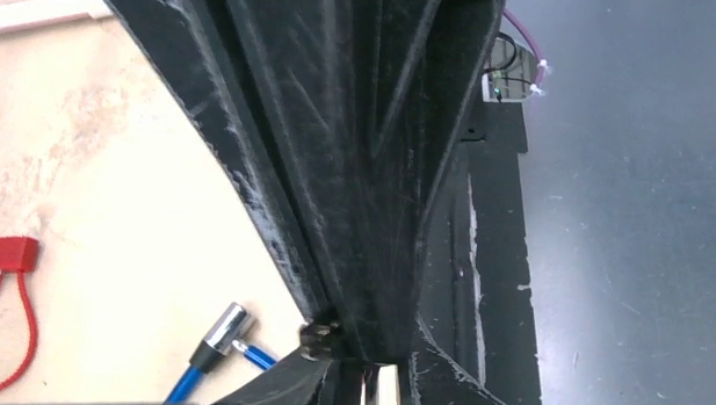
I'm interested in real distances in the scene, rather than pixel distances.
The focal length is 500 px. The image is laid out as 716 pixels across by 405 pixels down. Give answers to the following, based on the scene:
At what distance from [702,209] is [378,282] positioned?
0.509m

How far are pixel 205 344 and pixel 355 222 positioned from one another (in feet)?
1.249

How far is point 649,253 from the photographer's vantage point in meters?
0.442

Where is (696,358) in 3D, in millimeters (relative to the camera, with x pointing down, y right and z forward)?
(133, 291, 393)

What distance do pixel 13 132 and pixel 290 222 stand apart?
616 mm

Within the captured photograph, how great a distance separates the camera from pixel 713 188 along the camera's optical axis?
47.1 cm

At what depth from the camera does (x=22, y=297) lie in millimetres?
468

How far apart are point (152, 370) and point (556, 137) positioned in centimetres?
44.5

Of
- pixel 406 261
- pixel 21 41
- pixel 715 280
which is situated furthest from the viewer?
pixel 21 41

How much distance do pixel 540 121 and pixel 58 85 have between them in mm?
539

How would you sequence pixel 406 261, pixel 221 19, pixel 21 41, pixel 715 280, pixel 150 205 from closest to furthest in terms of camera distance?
pixel 221 19, pixel 406 261, pixel 715 280, pixel 150 205, pixel 21 41

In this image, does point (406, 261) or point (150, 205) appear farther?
point (150, 205)

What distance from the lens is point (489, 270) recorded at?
1.465ft

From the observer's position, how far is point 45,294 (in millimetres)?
475

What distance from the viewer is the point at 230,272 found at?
1.548 feet

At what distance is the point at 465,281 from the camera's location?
44.4 centimetres

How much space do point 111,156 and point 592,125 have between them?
50.8 centimetres

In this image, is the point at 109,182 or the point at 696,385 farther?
the point at 109,182

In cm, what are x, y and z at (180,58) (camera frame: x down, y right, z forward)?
(-1.9, -2.4, 7.1)

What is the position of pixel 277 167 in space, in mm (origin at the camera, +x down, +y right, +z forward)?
(-5, -11, 74)

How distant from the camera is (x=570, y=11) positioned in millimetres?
602

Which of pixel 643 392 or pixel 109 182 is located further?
pixel 109 182

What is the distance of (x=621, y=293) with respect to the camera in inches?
16.77
